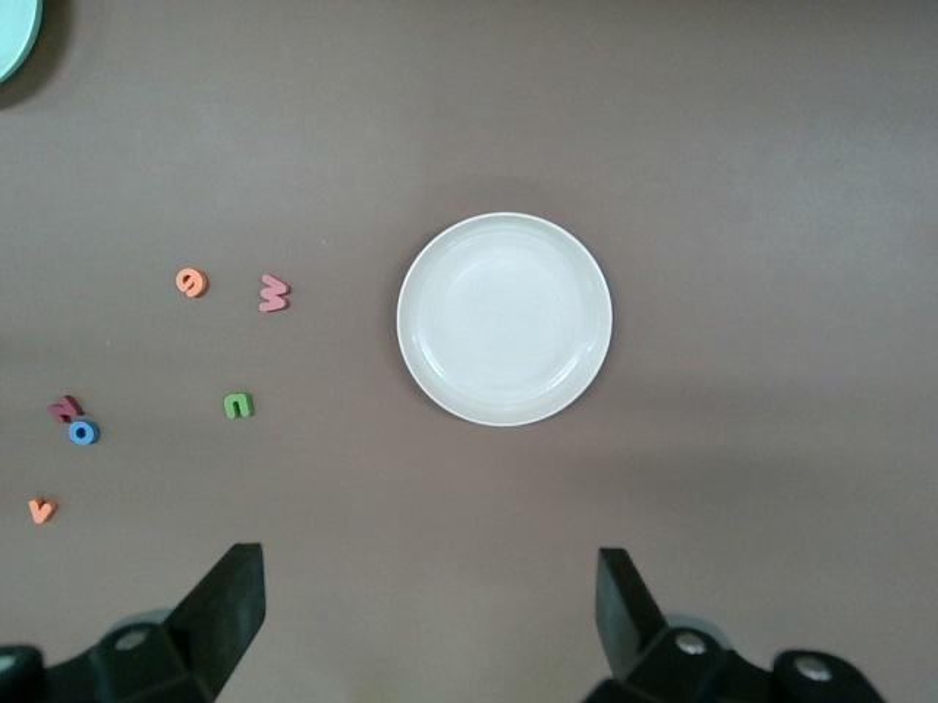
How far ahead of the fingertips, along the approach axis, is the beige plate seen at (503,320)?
38.6 centimeters

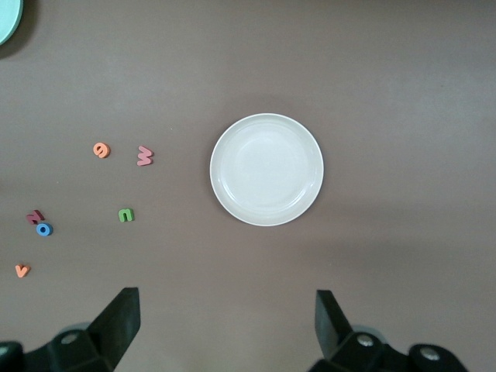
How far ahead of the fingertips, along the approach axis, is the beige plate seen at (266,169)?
38.7 centimeters

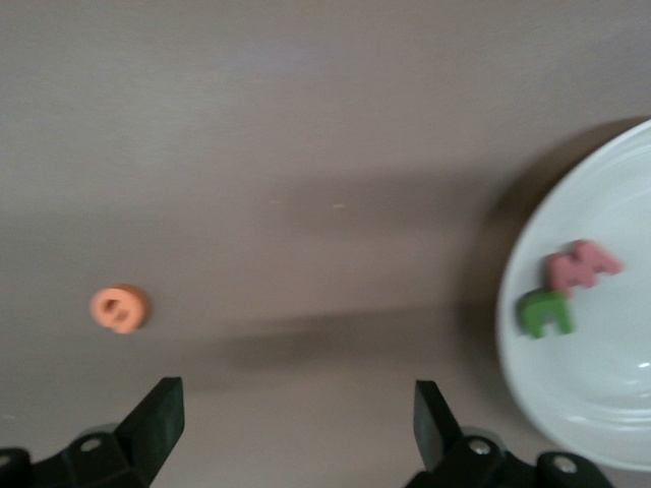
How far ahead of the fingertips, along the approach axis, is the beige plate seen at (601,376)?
5.9 centimeters

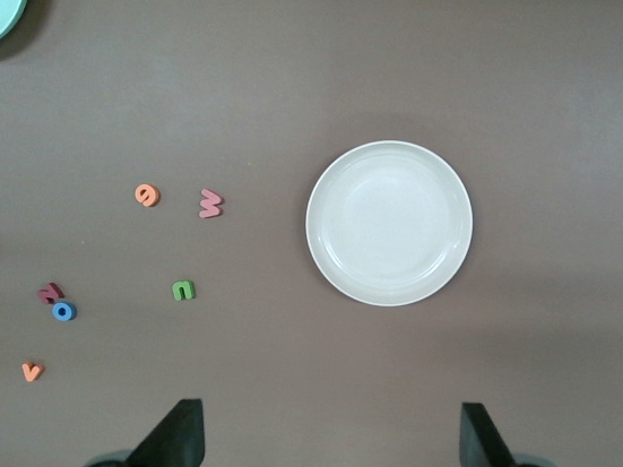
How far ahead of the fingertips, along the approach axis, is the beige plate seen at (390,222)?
38.5 centimeters

